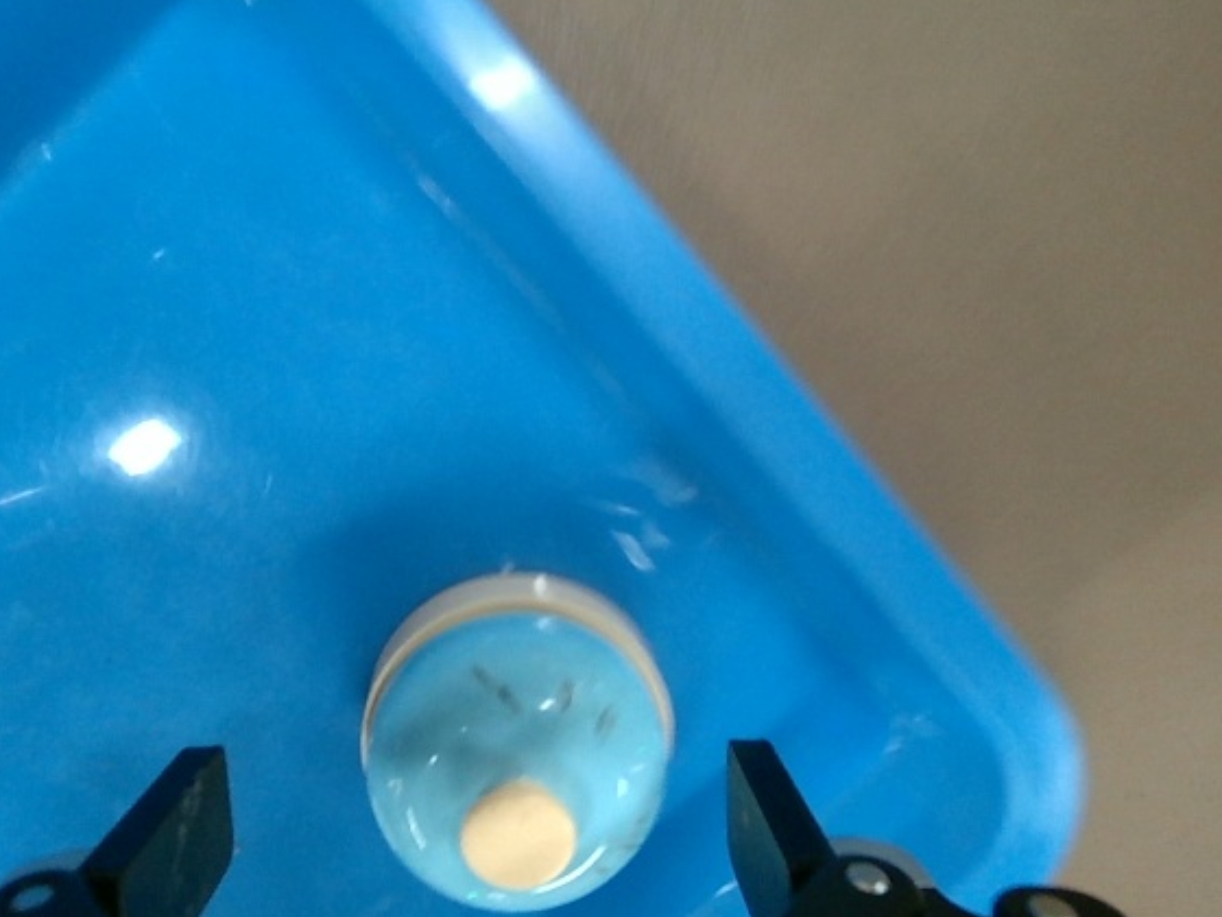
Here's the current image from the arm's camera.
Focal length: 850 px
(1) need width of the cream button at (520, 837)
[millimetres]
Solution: 20
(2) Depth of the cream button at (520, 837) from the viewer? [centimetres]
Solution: 15.2
